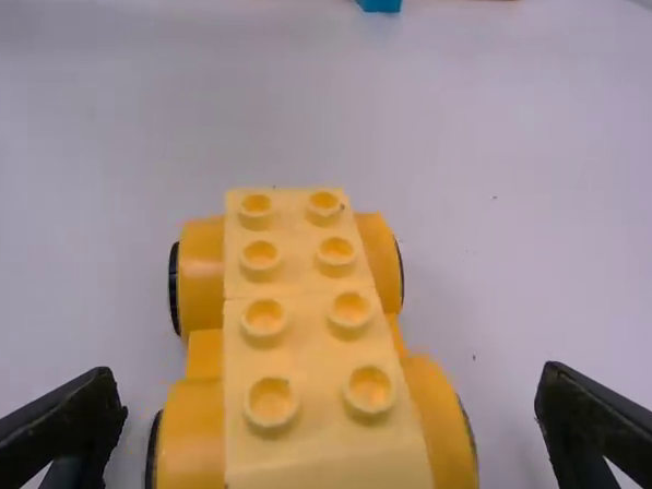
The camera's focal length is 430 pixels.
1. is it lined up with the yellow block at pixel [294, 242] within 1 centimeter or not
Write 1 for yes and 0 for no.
0
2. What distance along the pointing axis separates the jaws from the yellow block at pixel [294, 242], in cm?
Approx. 1.6 centimeters
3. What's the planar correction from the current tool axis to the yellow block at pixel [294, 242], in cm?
Left by 0.8 centimeters; up by 2.8 centimeters
